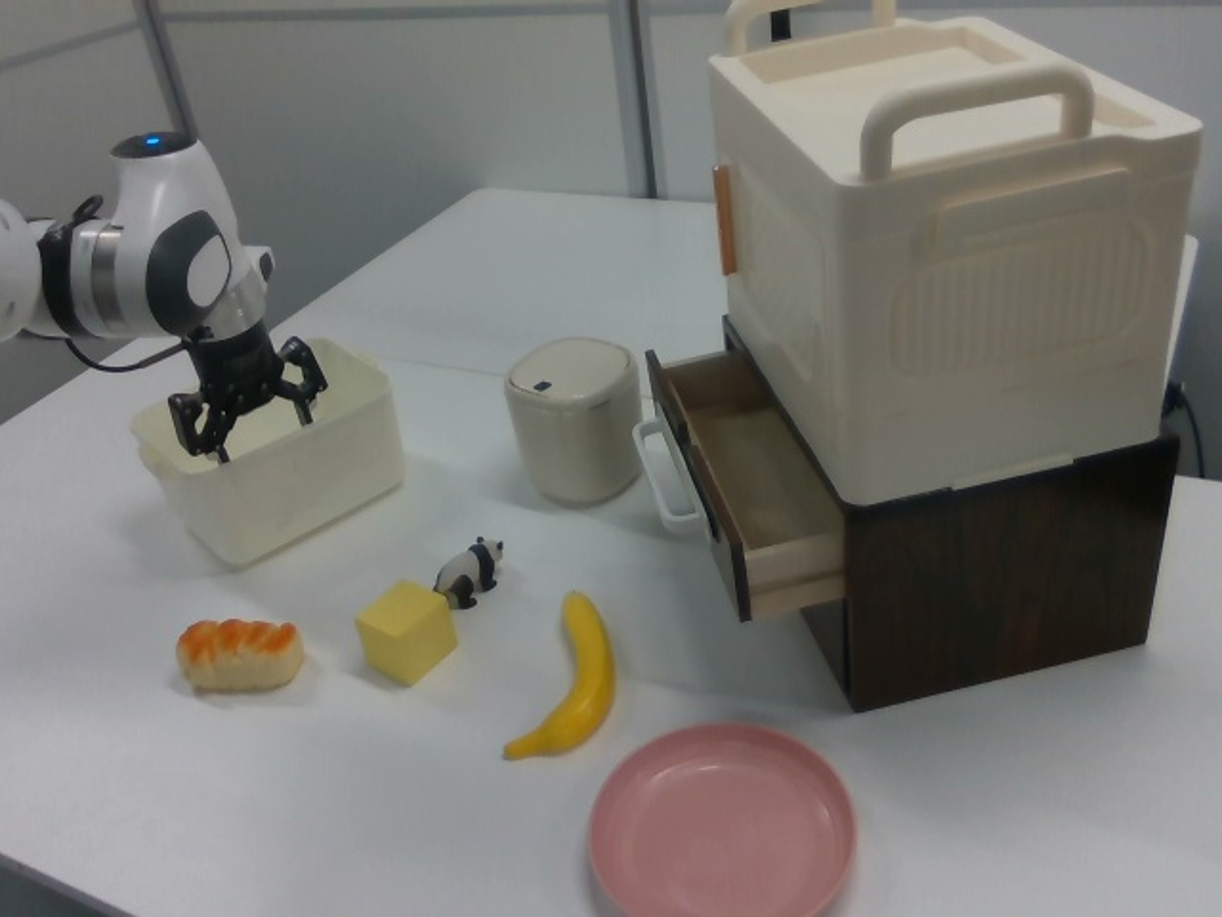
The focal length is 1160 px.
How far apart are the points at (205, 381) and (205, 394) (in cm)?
2.0
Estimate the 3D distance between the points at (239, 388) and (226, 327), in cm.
9.4
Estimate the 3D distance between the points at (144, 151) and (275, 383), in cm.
27.3
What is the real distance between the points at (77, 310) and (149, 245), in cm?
8.1
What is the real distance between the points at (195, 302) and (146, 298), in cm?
4.2
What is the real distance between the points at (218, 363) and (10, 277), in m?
0.374
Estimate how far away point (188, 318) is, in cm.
94.4
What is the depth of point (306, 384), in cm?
119.0
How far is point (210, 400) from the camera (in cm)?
111.5
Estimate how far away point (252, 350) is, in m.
1.088
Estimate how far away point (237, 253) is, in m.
1.037
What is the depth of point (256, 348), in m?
1.092
